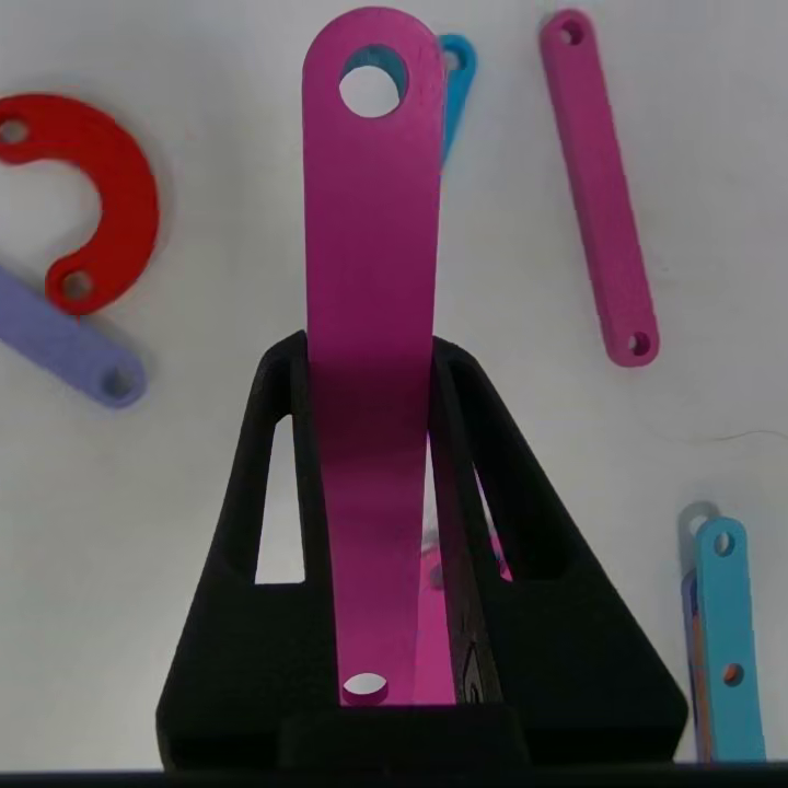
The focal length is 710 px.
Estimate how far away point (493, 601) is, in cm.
7.6
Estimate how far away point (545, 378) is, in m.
0.256
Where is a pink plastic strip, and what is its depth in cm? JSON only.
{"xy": [570, 36], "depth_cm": 25.2}
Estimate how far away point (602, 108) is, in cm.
24.9
